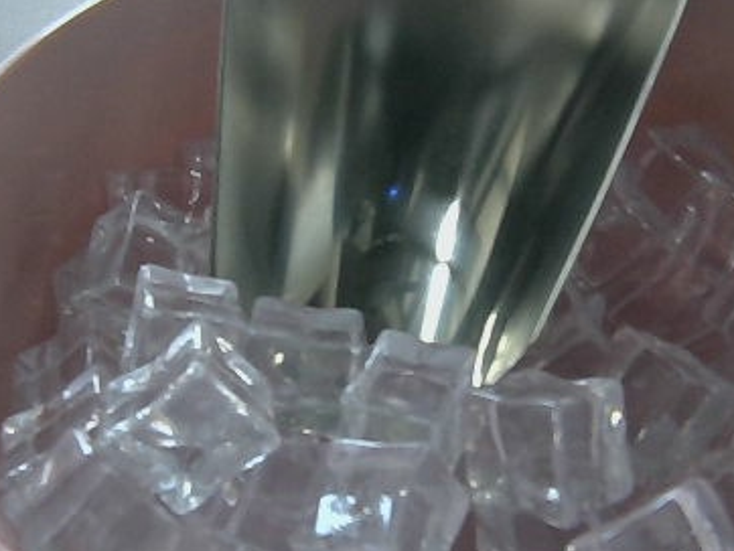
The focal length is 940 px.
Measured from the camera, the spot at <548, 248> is 18.9 cm away.
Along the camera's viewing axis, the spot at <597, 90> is 18.7 cm out.
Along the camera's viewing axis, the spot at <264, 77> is 20.0 cm out.
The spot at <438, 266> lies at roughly 19.3 cm from the camera.
